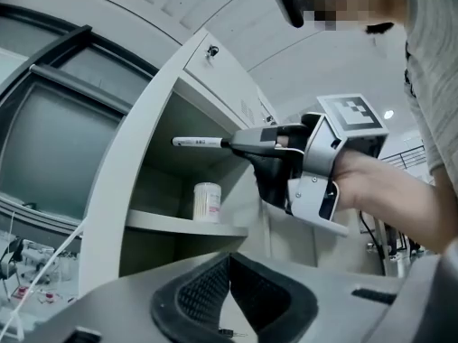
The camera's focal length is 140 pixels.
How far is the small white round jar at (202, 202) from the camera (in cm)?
27.0
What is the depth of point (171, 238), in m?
0.508
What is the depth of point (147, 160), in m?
0.452
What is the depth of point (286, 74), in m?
1.354
